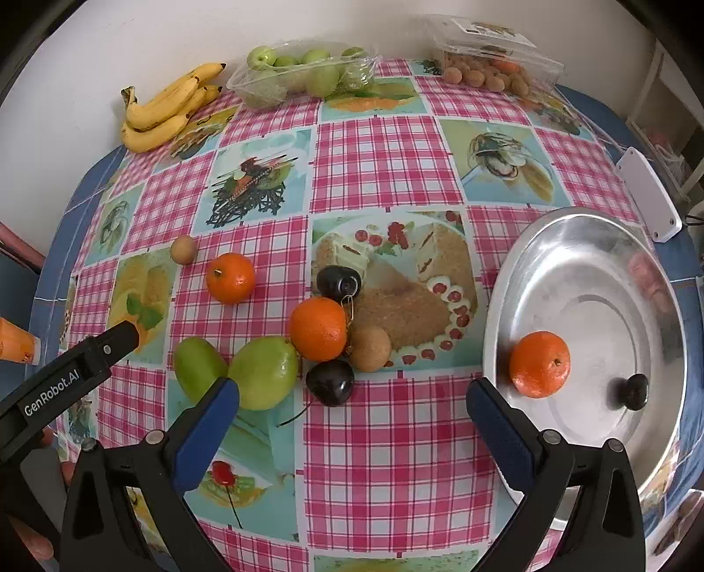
### what depth is the tabletop at pixel (374, 440) at
Answer in mm. No need to be exact.
From the look of it, the tabletop at pixel (374, 440) is 151 millimeters from the camera.

### Give the depth of the surface at (393, 412) relative to the camera. Answer in mm. No need to be exact.
In this image, the depth of the surface at (393, 412) is roughly 155 millimeters.

### What's the z-distance of the orange at pixel (318, 328) from the camera (mm)? No need to be exact.
The picture puts the orange at pixel (318, 328) at a depth of 145 millimeters.

### Can you estimate how far the tabletop at pixel (374, 440) is from the mandarin at pixel (540, 364) (mm)? No need to be exact.
The estimated distance from the tabletop at pixel (374, 440) to the mandarin at pixel (540, 364) is 108 millimeters.

### distance camera the surface at (241, 262)
Answer in mm. No need to be exact.
The distance between the lens and the surface at (241, 262) is 175 millimeters.

### Measure the surface at (279, 397) to the orange at pixel (318, 328), straight line. Answer in mm. No need to be exact.
The actual distance between the surface at (279, 397) and the orange at pixel (318, 328) is close to 46 millimeters.

### distance the lone longan at pixel (184, 249) and the surface at (393, 412)
Answer in mm. No need to be exact.
The Euclidean distance from the lone longan at pixel (184, 249) to the surface at (393, 412) measures 207 millimeters.

### How far off is the mandarin at pixel (540, 364) from whoever took this picture (mm)? No need to be exact.
The mandarin at pixel (540, 364) appears at a camera distance of 120 millimeters.

